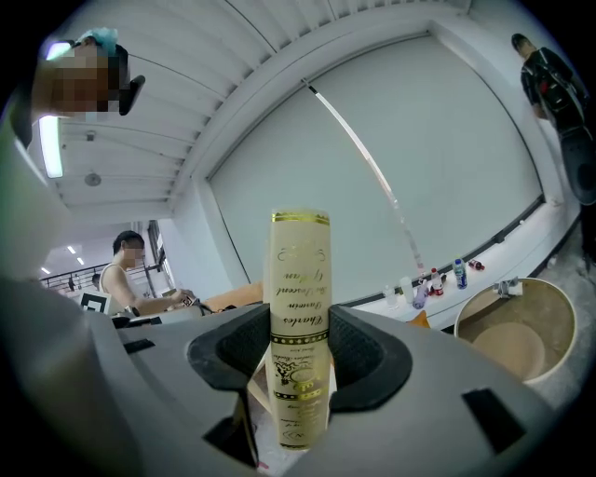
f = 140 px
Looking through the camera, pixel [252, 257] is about 158.2 centimetres away.
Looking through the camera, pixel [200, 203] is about 158.2 centimetres away.
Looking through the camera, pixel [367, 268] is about 107.5 centimetres away.
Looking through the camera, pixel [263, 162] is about 134.8 centimetres away.
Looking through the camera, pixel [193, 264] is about 190.8 centimetres away.
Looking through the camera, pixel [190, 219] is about 176.1 centimetres away.
